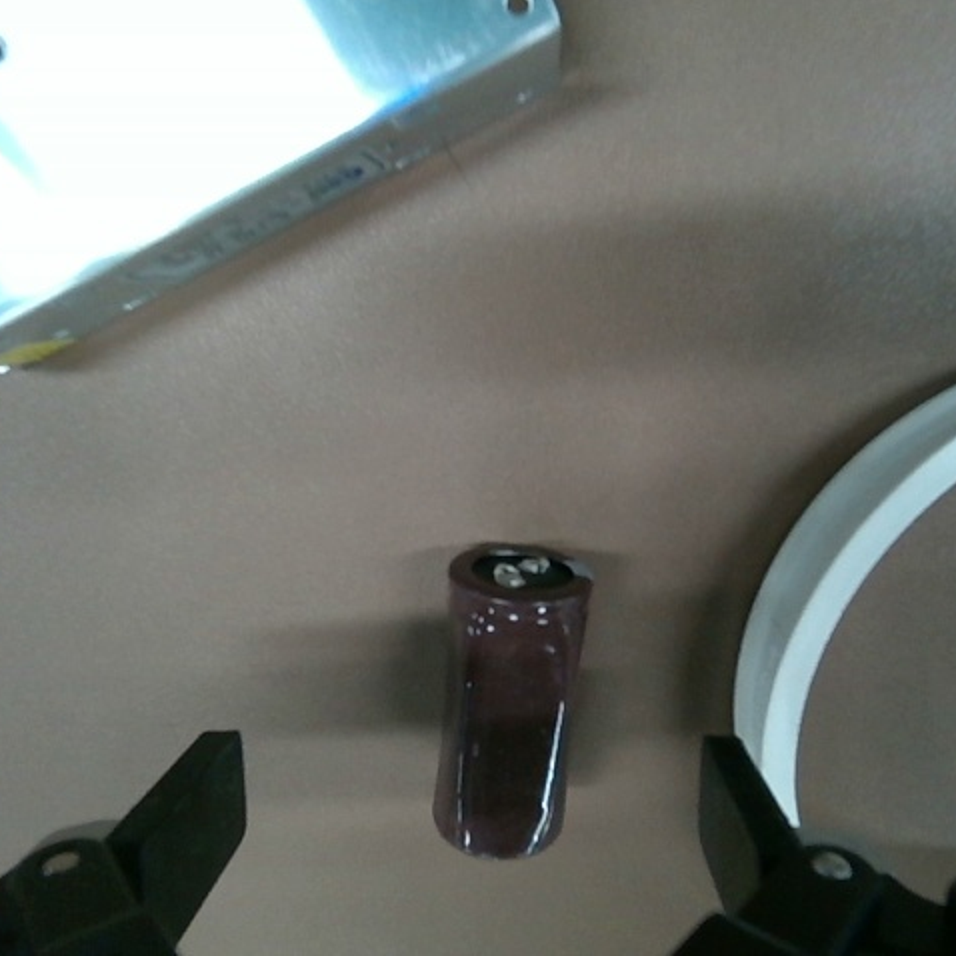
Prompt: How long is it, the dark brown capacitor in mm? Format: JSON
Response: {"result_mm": 66}

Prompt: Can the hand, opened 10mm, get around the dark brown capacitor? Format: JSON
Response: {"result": false}

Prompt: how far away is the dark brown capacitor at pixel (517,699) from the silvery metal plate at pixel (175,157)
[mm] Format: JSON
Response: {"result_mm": 113}

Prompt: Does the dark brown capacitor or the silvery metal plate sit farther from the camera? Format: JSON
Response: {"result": "dark brown capacitor"}

